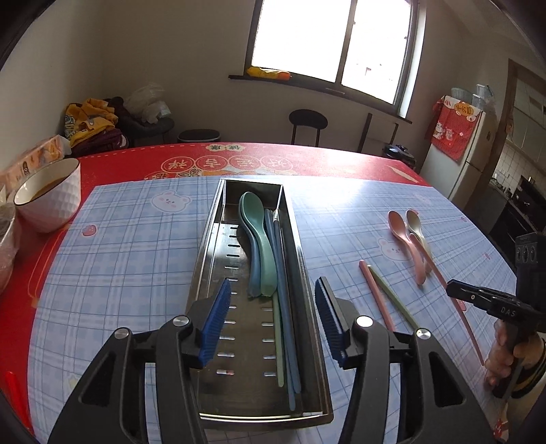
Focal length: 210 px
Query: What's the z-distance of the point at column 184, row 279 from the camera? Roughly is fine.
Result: 20cm
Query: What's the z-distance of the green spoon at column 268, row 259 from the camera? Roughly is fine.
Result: 21cm
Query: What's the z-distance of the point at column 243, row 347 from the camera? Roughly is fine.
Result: 16cm
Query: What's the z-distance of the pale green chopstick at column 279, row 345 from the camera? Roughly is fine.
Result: 16cm
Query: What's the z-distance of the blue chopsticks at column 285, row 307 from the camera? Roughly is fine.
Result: 19cm
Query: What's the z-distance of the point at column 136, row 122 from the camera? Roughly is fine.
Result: 70cm
